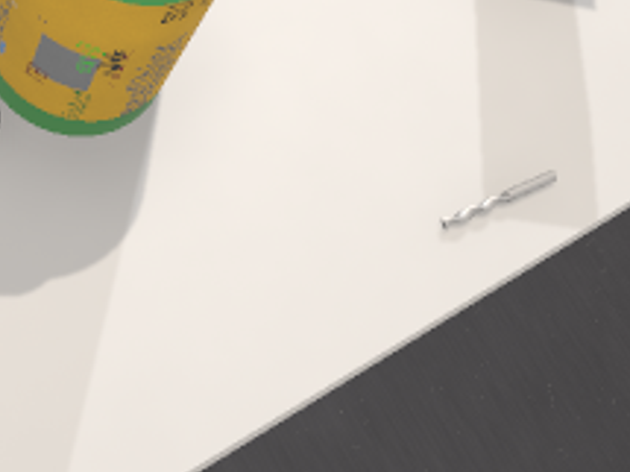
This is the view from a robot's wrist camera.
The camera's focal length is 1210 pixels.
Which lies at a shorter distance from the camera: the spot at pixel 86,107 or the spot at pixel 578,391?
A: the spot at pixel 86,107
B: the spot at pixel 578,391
A
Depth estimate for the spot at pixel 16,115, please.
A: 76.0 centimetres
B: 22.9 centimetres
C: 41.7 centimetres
C
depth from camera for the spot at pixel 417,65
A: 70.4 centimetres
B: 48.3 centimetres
B
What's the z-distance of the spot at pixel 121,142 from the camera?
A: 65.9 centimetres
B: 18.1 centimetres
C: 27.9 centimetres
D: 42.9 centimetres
D
